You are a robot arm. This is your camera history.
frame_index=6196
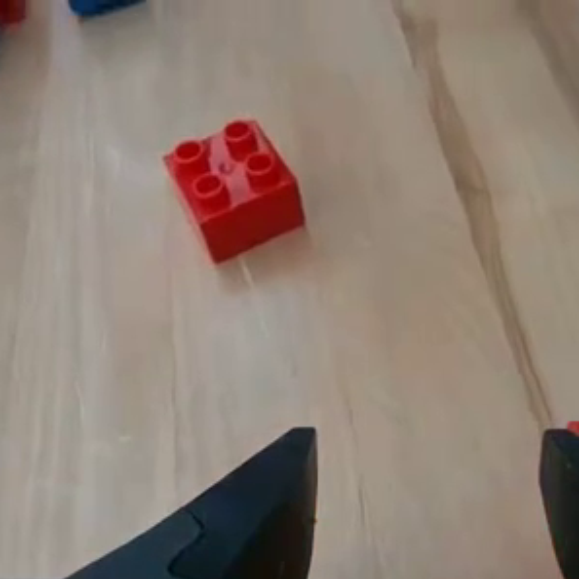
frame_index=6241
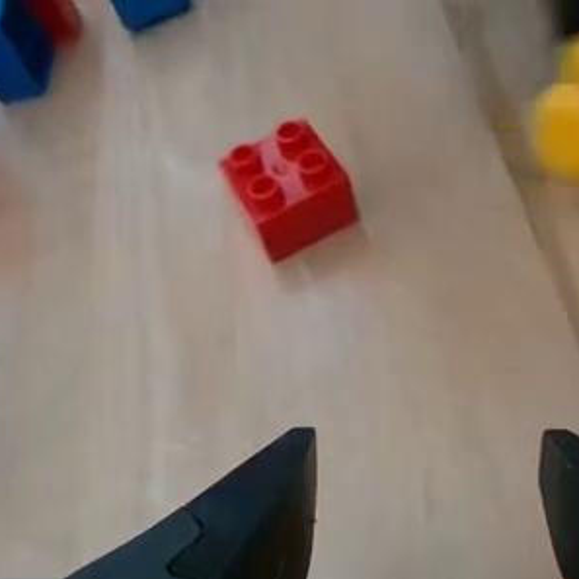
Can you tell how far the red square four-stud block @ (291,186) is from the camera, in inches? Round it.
7

